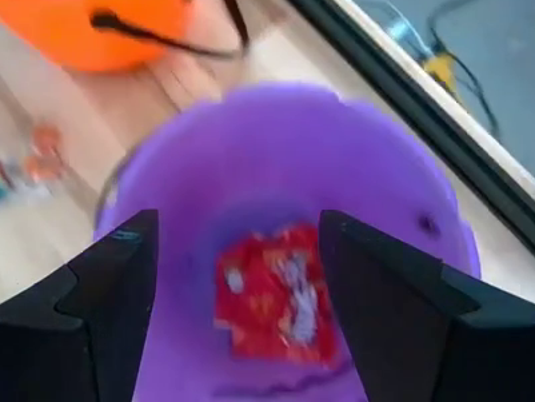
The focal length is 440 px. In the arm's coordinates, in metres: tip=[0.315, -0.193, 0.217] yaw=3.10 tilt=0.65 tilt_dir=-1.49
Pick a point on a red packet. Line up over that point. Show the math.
Red packet: pixel (278, 293)
Going straight down, the gripper lands at: (250, 264)
Error right in the picture ≈ 0.018 m
Error up in the picture ≈ -0.018 m
Picture right, in the arm's axes = (cos(yaw), sin(yaw)) = (cos(3.10), sin(3.10)) = (-0.999, 0.042)
Picture up, in the arm's axes = (-sin(yaw), cos(yaw)) = (-0.042, -0.999)
Move = error right * picture right + error up * picture up = 0.018 * (-0.999, 0.042) + (-0.018) * (-0.042, -0.999) = (-0.017, 0.019) m
Goal = tip + move = (0.315, -0.193) + (-0.017, 0.019) = (0.298, -0.174) m
Length of the move = sqrt((-0.017)^2 + 0.019^2) = 0.025 m
Lined up before the move (within 0.02 m)? 0.025 >= 0.02, so no
